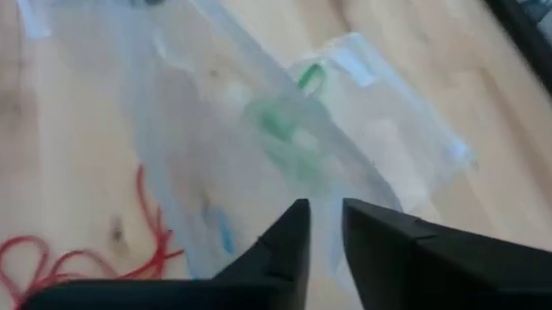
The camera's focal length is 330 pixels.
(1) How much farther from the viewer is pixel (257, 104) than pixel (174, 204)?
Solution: ~40 millimetres.
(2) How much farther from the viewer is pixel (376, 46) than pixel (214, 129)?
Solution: ~58 millimetres.
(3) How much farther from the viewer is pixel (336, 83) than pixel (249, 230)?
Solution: ~60 millimetres.
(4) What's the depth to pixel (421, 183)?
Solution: ~256 millimetres.
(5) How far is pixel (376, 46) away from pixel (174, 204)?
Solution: ~233 millimetres.
